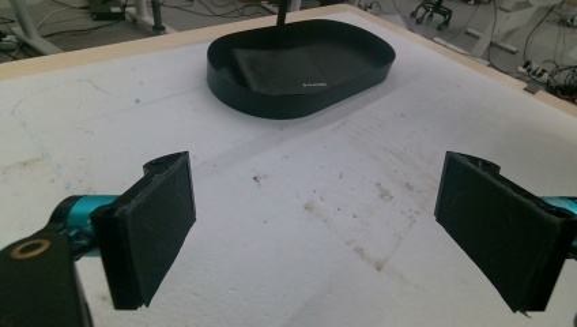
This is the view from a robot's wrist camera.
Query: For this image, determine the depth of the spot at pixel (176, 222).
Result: 88 mm.
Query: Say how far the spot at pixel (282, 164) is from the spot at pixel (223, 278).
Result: 116 mm.
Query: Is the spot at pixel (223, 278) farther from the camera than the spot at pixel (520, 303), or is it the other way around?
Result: The spot at pixel (223, 278).
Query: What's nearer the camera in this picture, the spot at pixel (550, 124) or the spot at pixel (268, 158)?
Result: The spot at pixel (268, 158).
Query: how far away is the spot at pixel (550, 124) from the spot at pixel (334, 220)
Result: 410 mm.
